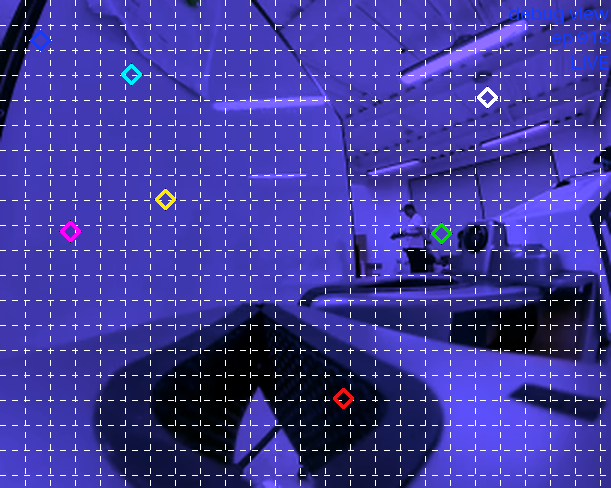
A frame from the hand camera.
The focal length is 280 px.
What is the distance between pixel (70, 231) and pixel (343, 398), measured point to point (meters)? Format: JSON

{"answer_m": 0.230}

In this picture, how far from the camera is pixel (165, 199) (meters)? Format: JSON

{"answer_m": 0.283}

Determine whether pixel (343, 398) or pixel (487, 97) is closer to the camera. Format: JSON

{"answer": "pixel (343, 398)"}

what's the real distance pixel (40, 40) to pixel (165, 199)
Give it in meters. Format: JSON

{"answer_m": 0.198}

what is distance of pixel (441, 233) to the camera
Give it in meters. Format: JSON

{"answer_m": 4.854}

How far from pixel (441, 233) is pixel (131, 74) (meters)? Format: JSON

{"answer_m": 5.274}

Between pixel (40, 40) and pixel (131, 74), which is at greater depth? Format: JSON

{"answer": "pixel (131, 74)"}

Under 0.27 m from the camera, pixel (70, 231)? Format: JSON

{"answer": true}

